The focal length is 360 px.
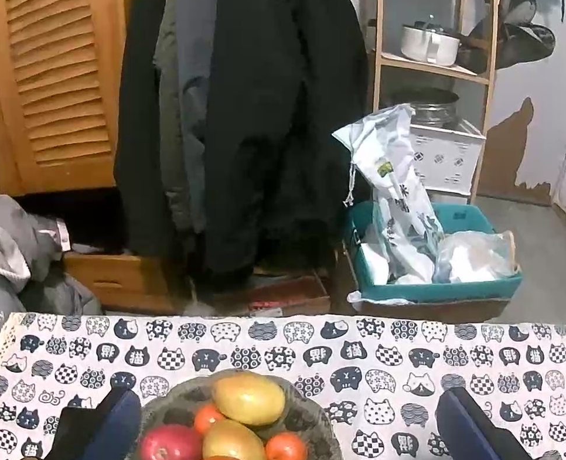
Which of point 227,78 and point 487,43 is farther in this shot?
point 487,43

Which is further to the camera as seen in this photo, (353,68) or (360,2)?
(360,2)

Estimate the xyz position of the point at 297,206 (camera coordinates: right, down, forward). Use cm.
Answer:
(2.9, -4.8, 74.1)

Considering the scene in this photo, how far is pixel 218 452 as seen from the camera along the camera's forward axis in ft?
0.96

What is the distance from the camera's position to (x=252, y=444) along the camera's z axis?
1.006 ft

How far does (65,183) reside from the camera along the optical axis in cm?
76.5

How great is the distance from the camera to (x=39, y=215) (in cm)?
90.0

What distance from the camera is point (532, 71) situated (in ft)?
4.29

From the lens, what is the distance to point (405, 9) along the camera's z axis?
896 millimetres

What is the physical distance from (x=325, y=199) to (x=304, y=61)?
0.27m

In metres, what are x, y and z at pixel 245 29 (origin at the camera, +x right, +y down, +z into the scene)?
(-0.061, -0.335, 0.528)

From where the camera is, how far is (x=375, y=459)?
1.060 ft

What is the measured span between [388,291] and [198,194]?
385mm

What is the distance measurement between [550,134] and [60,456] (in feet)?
6.90

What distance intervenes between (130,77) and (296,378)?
58.8 centimetres

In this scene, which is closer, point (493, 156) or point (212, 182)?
point (212, 182)

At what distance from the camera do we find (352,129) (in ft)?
1.92

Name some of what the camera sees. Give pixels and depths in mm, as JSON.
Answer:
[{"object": "teal crate", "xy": [436, 289], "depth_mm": 611}, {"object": "wooden shelf", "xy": [436, 66], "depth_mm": 735}, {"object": "cat-print tablecloth", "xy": [407, 359], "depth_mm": 451}]
